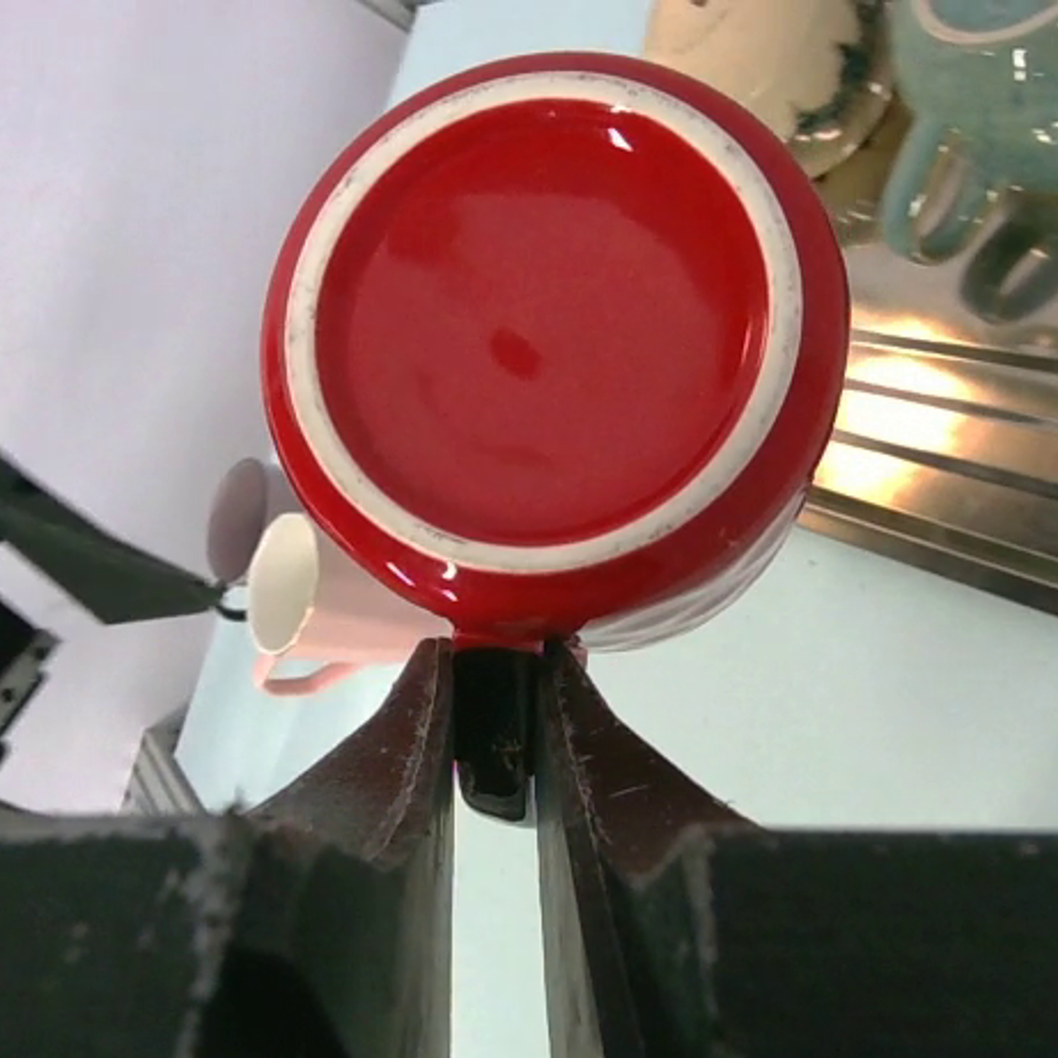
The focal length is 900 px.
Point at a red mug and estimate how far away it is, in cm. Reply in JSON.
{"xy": [556, 320], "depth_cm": 11.8}
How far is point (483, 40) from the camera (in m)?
0.66
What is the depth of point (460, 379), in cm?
11.9
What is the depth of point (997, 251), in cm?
34.9
